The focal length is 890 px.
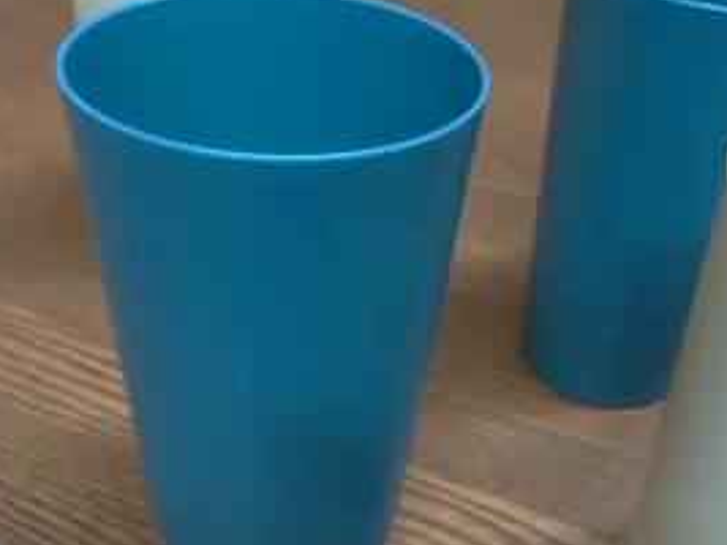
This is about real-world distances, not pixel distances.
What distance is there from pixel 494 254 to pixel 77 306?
0.190 m

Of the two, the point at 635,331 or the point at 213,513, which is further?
the point at 635,331

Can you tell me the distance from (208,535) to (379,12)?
13.8 cm

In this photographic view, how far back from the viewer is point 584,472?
0.318m

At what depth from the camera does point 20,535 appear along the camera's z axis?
0.289 metres

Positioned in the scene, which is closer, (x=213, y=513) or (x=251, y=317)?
(x=251, y=317)

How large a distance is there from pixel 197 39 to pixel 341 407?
99 mm

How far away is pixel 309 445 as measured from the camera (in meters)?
0.204

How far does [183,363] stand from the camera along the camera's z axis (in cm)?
19.0

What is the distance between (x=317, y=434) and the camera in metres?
0.202

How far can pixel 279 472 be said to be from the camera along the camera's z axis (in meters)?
0.208

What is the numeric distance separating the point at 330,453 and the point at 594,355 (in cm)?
15.8

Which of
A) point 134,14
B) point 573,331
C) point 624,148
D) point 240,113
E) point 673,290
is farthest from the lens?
point 573,331

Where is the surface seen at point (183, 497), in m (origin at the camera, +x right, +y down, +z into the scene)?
(-0.044, 0.055, 0.223)

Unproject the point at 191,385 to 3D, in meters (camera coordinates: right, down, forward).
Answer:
(-0.036, 0.024, 0.194)

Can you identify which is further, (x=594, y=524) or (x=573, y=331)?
(x=573, y=331)

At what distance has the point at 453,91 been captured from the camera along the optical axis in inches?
8.09

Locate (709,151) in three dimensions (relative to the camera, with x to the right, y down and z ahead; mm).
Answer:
(110, -39, 271)

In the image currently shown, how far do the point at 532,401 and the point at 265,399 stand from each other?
18.1 centimetres

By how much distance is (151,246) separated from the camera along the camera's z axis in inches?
6.87

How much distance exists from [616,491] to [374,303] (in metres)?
0.173

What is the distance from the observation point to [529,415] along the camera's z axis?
0.341m

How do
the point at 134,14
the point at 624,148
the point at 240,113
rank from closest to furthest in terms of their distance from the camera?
the point at 134,14
the point at 240,113
the point at 624,148
